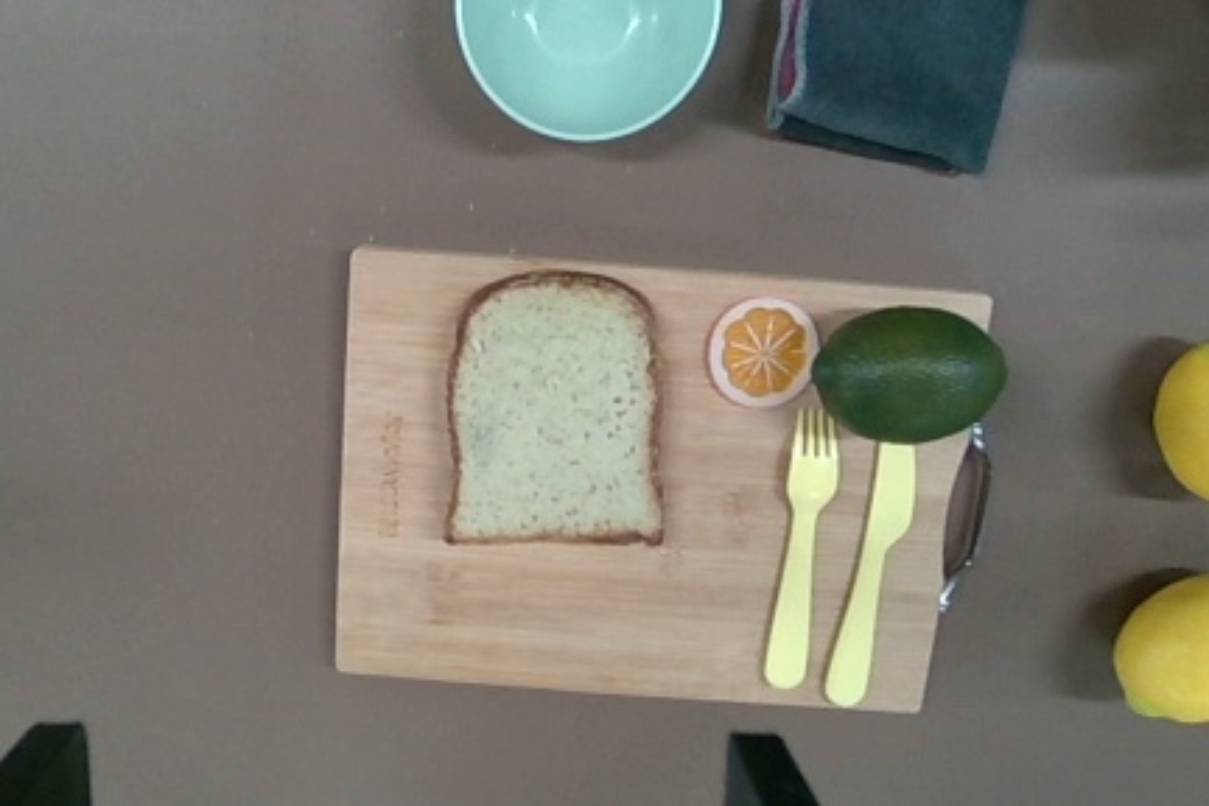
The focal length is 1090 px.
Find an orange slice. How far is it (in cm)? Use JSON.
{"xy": [765, 342], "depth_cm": 55.2}
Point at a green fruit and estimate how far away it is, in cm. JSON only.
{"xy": [908, 373], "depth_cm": 49.9}
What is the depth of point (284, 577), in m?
0.605
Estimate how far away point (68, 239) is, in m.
0.569
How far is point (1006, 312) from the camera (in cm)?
56.2
